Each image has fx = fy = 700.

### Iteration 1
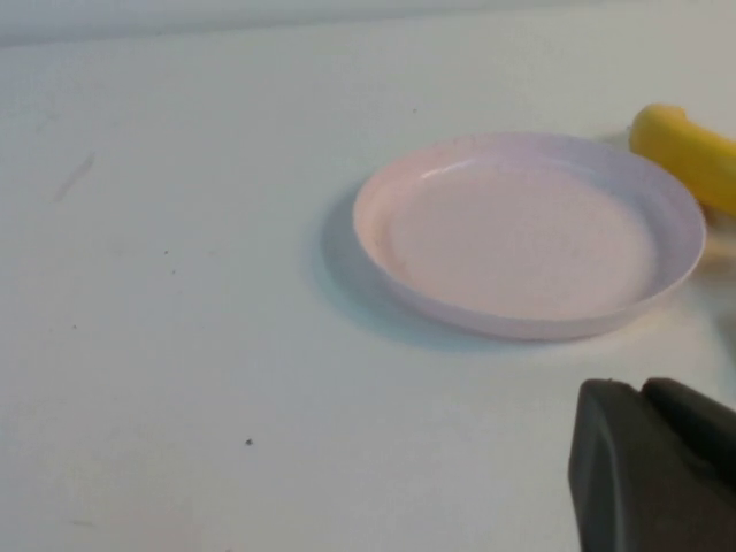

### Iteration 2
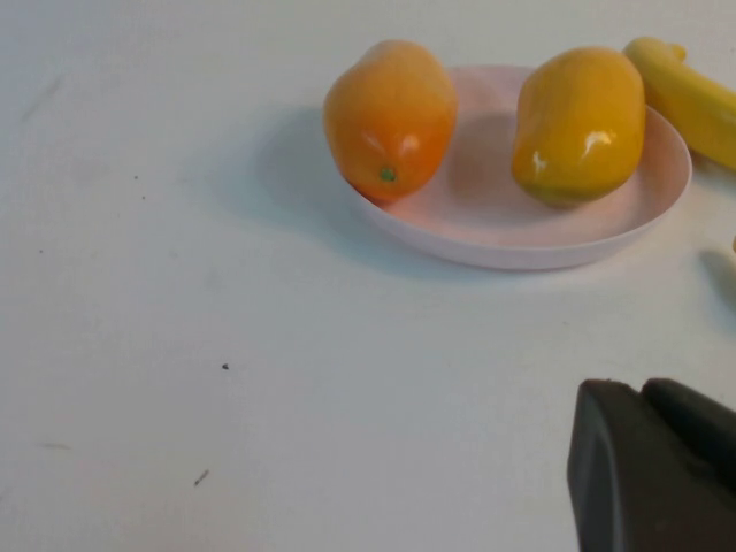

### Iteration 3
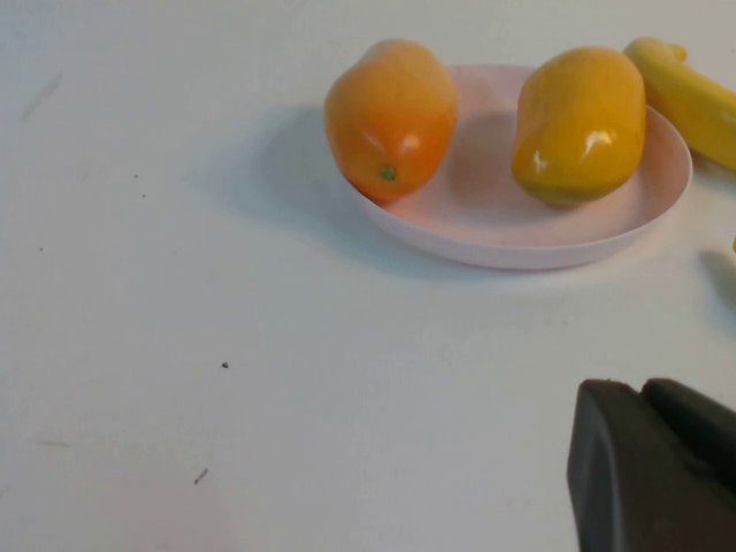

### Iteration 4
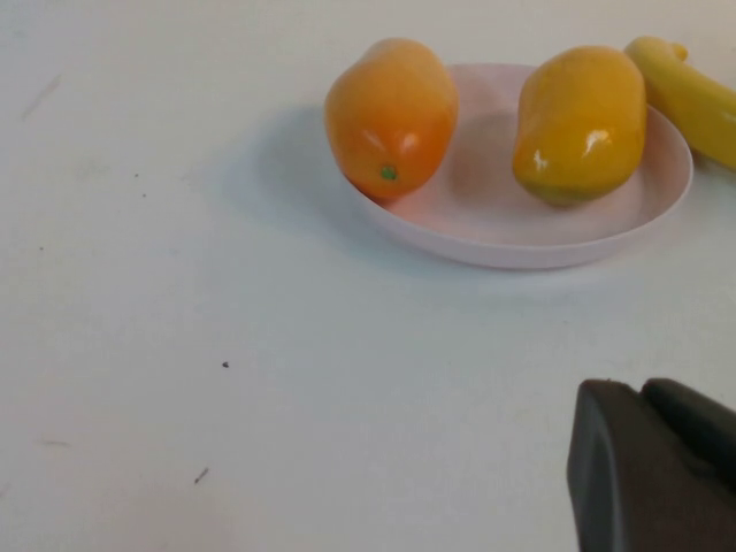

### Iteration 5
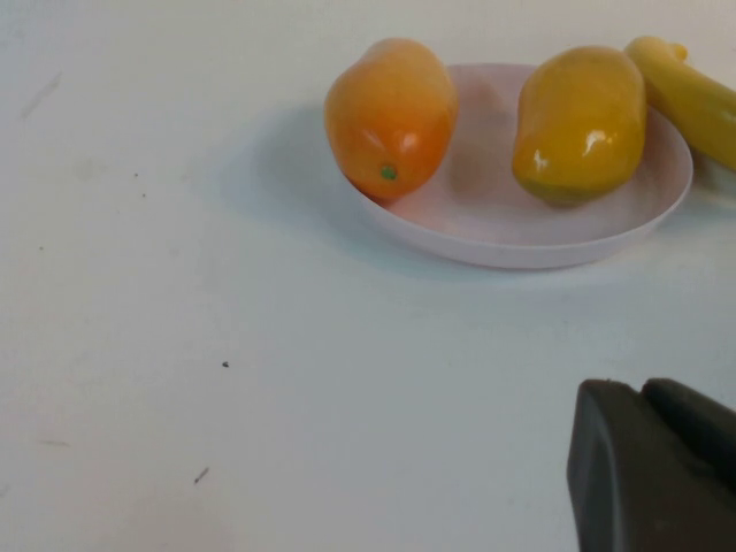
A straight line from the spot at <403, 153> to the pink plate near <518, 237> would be 72 mm long.
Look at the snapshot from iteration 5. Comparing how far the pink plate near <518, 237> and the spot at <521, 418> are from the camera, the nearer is the spot at <521, 418>.
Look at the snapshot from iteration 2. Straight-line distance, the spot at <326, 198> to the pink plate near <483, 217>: 83 mm.
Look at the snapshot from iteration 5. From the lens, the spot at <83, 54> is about 493 mm away.
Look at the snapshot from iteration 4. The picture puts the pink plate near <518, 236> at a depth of 342 mm.
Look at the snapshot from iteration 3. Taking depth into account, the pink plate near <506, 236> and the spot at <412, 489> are 148 mm apart.
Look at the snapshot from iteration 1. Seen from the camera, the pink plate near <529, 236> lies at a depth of 396 mm.
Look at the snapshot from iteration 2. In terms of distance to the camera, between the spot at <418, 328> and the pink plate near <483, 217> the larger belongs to the pink plate near <483, 217>.
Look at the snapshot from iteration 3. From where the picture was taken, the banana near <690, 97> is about 386 mm away.
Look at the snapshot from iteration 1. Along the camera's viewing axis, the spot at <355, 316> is 353 mm out.
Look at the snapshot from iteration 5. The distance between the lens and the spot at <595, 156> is 324 mm.
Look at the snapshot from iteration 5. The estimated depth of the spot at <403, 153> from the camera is 319 mm.
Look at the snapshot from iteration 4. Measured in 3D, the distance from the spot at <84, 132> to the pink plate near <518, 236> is 259 mm.
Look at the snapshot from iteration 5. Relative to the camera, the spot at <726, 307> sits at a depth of 310 mm.
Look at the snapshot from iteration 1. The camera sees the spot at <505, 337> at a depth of 328 mm.
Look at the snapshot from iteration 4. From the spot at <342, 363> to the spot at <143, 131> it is 220 mm.
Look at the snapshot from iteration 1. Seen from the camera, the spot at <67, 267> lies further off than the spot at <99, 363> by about 61 mm.
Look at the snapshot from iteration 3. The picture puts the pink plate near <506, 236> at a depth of 343 mm.
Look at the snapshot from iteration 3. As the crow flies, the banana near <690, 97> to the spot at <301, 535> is 314 mm.
